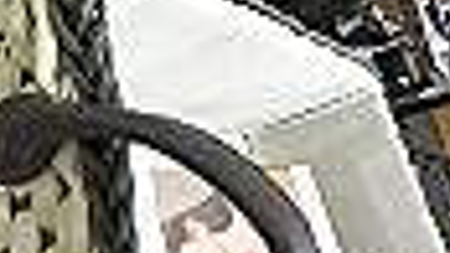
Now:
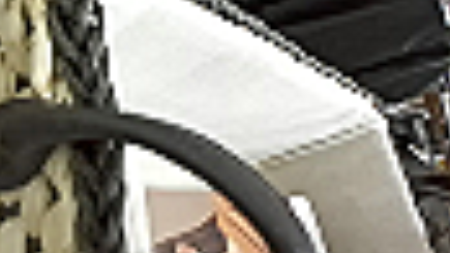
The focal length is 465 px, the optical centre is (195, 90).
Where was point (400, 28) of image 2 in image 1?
out of view
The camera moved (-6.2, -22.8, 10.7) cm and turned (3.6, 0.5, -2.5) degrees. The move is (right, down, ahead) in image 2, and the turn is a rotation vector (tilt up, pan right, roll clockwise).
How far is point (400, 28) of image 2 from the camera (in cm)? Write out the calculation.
Match in image 1: out of view, so can't triangulate
Depth by eye: about 140.0 cm
